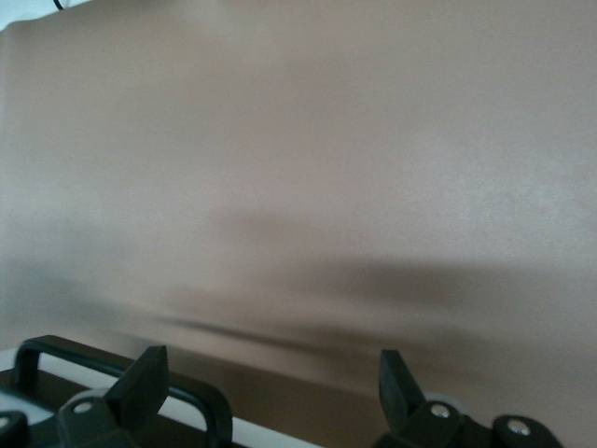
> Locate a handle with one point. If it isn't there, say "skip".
<201, 397>
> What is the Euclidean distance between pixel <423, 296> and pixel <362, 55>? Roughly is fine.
8 inches.
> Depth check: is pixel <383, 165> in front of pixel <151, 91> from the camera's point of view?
Yes.
